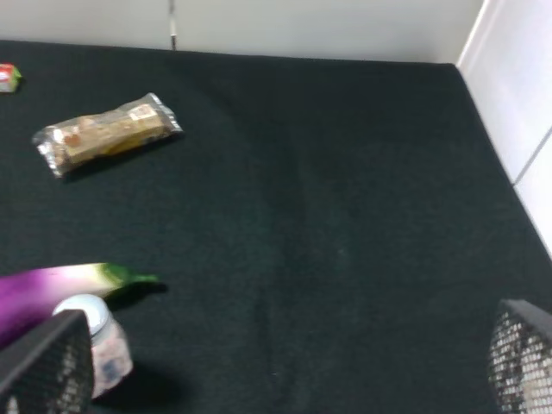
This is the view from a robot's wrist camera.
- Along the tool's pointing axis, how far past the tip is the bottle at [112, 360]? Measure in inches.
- 7.1 in
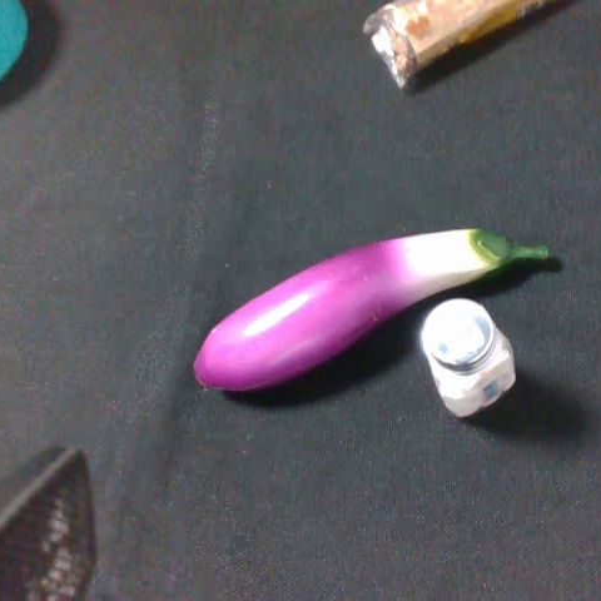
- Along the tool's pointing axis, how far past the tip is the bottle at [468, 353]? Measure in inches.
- 7.6 in
